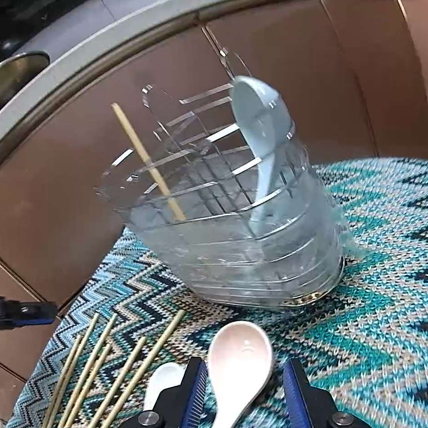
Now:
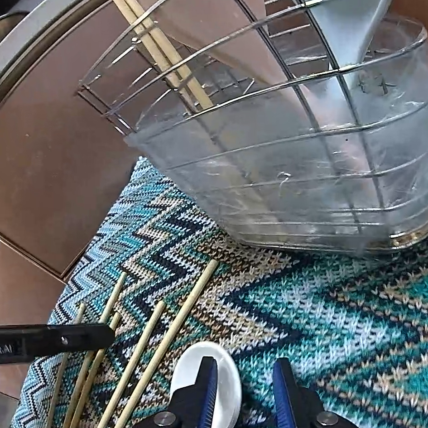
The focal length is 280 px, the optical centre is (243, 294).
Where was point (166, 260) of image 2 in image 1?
[149, 307]
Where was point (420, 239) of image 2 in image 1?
[318, 298]
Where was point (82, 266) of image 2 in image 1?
[78, 304]
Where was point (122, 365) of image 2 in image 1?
[110, 382]
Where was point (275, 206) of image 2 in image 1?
[218, 278]
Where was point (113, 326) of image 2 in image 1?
[105, 354]
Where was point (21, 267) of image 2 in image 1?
[20, 297]
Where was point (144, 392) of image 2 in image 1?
[126, 400]
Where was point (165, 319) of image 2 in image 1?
[145, 350]
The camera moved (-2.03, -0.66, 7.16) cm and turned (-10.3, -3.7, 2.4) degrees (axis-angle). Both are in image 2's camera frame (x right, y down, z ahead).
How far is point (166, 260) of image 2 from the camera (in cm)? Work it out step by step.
In image 1: (149, 307)
Lens distortion: small
With the camera's turn undone = (149, 307) rotated by (10.3, 3.7, -2.4) degrees = (168, 260)
Disparity in x = 168 - 166 = 2 px, too small to triangulate
Depth ≈ 21.3 cm
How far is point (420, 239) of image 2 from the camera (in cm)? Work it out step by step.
In image 1: (318, 298)
Lens distortion: too large to triangulate
Depth ≈ 10.9 cm
